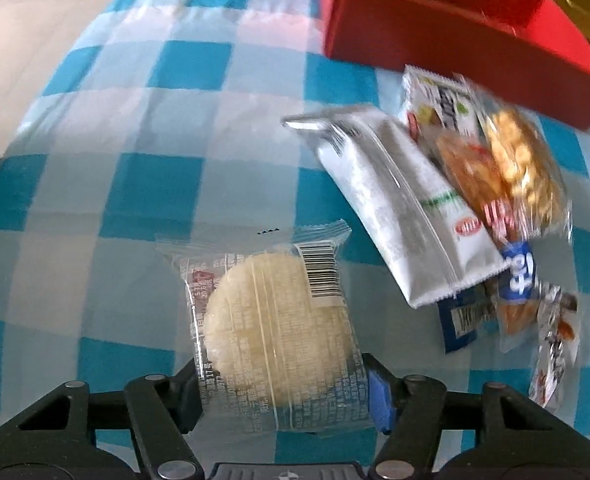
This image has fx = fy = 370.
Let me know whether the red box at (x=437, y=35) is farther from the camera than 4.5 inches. yes
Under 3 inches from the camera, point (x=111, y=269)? no
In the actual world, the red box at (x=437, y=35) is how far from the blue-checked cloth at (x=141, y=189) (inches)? 9.0 inches
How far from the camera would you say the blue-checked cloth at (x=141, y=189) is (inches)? 8.0 inches
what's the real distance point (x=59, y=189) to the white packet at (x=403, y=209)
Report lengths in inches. 7.9 inches
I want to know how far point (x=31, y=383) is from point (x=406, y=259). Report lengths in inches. 8.2 inches
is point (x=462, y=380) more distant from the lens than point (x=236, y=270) yes
